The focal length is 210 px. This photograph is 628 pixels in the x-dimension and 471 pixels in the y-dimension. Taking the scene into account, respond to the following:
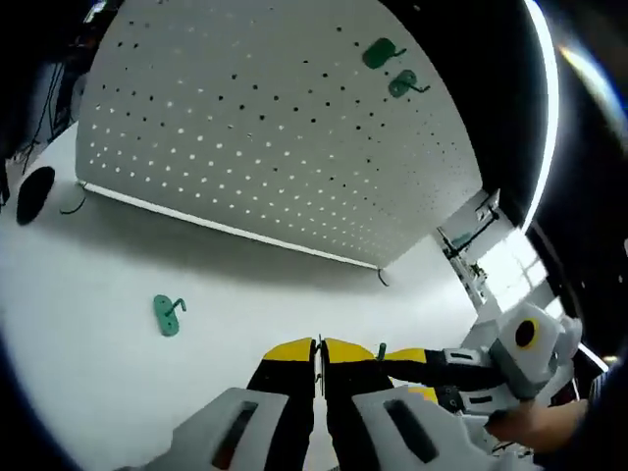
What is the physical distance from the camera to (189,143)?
0.605ft

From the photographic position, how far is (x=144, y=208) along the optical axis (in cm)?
21.9

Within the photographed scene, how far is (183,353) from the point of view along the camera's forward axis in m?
0.16

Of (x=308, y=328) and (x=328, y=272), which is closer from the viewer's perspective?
(x=308, y=328)

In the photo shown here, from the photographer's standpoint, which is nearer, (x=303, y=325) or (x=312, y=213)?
(x=303, y=325)

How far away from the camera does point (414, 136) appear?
247 millimetres

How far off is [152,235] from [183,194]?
0.07 m

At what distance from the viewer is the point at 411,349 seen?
0.15m

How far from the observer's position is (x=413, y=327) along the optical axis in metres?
0.48

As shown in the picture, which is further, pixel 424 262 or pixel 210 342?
pixel 424 262

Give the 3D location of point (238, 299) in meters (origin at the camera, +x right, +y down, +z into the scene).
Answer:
(-0.099, 0.075, 0.249)

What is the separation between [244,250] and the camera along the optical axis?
307 millimetres

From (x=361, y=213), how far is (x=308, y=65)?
0.25m

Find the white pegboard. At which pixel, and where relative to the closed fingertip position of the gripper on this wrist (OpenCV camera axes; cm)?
[265, 147], offset (-5.6, -16.0, 9.5)

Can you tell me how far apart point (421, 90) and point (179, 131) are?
292mm

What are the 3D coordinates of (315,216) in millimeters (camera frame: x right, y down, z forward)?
(0, -41, 333)

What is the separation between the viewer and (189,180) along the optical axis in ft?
0.72

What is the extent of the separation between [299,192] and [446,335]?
72.8 cm
